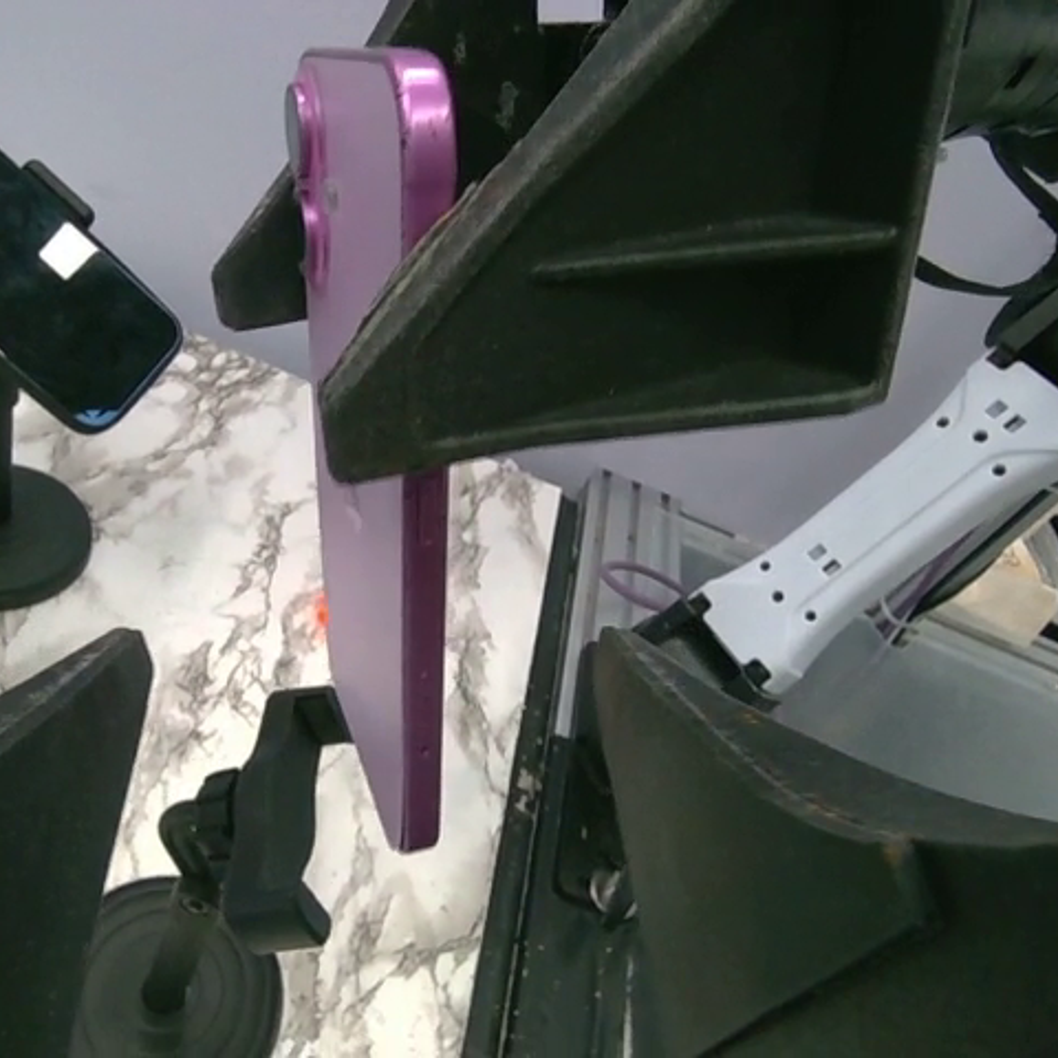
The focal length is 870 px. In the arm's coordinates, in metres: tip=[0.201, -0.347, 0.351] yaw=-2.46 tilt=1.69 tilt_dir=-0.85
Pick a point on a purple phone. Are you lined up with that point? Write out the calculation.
Purple phone: at (371, 137)
Spot straight below the gripper: (371, 649)
Offset right in the picture ≈ -0.021 m
Offset up in the picture ≈ 0.027 m
Picture right, in the arm's axes = (cos(yaw), sin(yaw)) = (cos(-2.46), sin(-2.46)) = (-0.777, -0.630)
Picture up, in the arm's axes = (-sin(yaw), cos(yaw)) = (0.630, -0.777)
Move = offset right × picture right + offset up × picture up = -0.021 × (-0.777, -0.630) + 0.027 × (0.630, -0.777) = (0.033, -0.008) m
Goal = tip + move = (0.201, -0.347) + (0.033, -0.008) = (0.234, -0.355) m
Length of the move = √(0.033² + (-0.008)²) = 0.034 m
Lined up (within 0.02 m)? 0.034 ≥ 0.02, so no
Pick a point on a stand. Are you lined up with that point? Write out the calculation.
Stand: at (179, 968)
Spot straight below the gripper: (371, 649)
Offset right in the picture ≈ -0.010 m
Offset up in the picture ≈ 0.040 m (as if seen from straight overhead; perspective puts the point's pixel below the landing spot)
Picture right, in the arm's axes = (cos(yaw), sin(yaw)) = (cos(-2.46), sin(-2.46)) = (-0.777, -0.630)
Picture up, in the arm's axes = (-sin(yaw), cos(yaw)) = (0.630, -0.777)
Move = offset right × picture right + offset up × picture up = -0.010 × (-0.777, -0.630) + 0.040 × (0.630, -0.777) = (0.033, -0.025) m
Goal = tip + move = (0.201, -0.347) + (0.033, -0.025) = (0.234, -0.372) m
Length of the move = √(0.033² + (-0.025)²) = 0.041 m
Lined up (within 0.02 m)? 0.041 ≥ 0.02, so no
